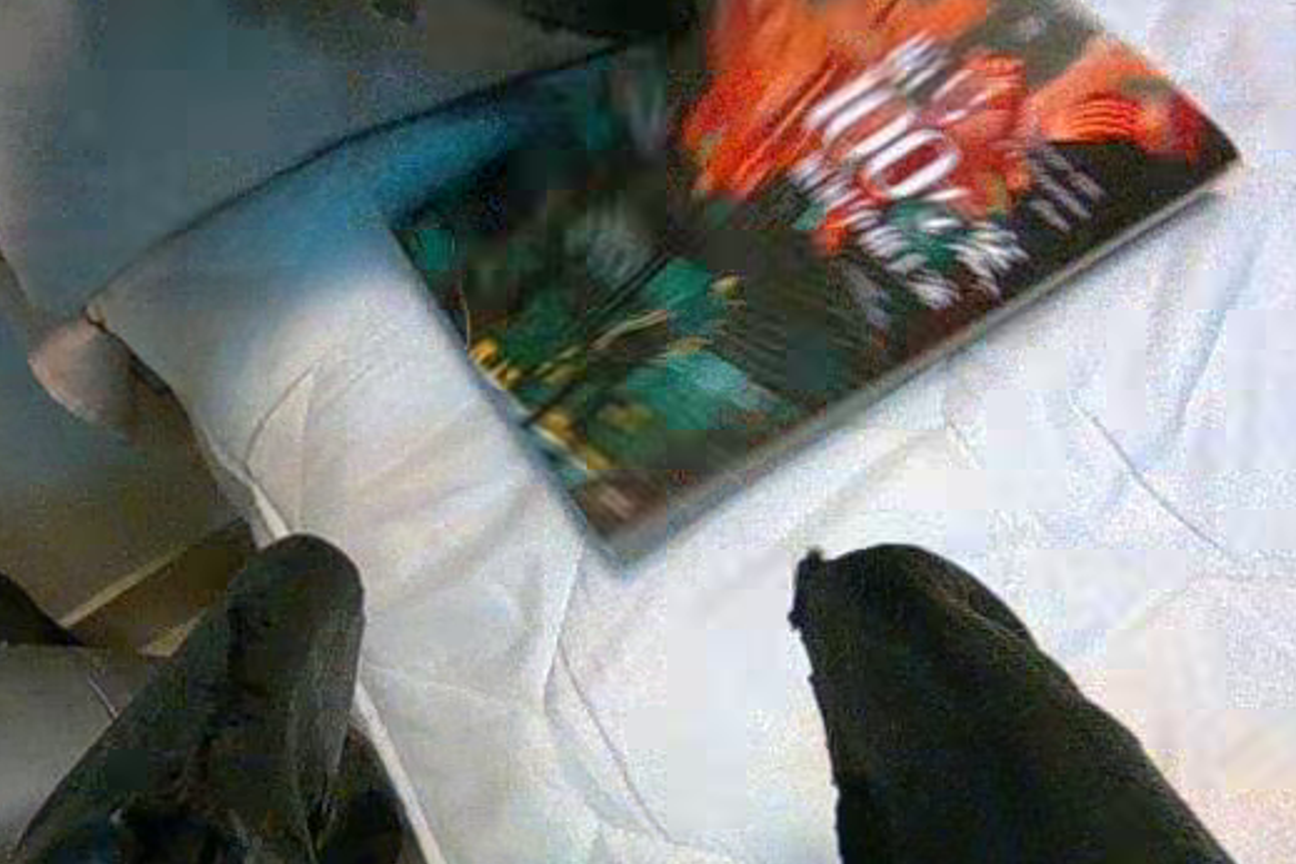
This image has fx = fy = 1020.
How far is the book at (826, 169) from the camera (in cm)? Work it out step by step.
Actual span ≈ 19.8 cm
Edge pixels: (488, 386), (1077, 9)
Span in pixels = √((1077 − 488)² + (386 − 9)²) = 699 px
Distance from the camera = focal length × actual span ÷ span in pixels = 1020 × 19.8 ÷ 699 = 28.9 cm
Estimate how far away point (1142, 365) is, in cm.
25.1
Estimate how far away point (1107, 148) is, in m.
0.264
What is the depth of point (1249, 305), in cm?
25.2
